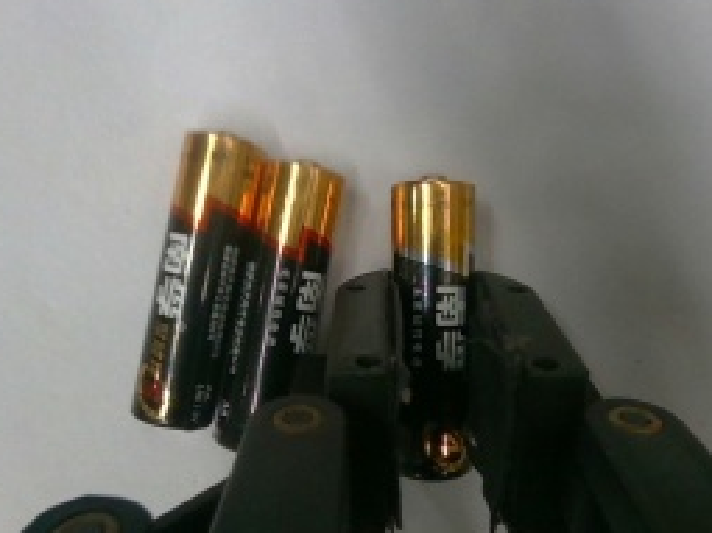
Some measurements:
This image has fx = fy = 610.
Which is nearer to us in this shot, pixel (665, 4) or pixel (462, 433)? Answer in JSON. -> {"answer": "pixel (462, 433)"}
For this image, is the camera closer to pixel (199, 113) or not, when compared with pixel (389, 406)? Answer in JSON. -> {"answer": false}
what depth is pixel (4, 238) at
(in millimeters) Answer in JSON. -> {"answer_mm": 113}
From the camera's point of view, is pixel (37, 439) more than 50 mm away? Answer in JSON. -> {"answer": true}
Find the real distance, not the image one, between pixel (199, 113) and pixel (4, 238). (in millimeters) Answer in JSON. -> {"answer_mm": 43}
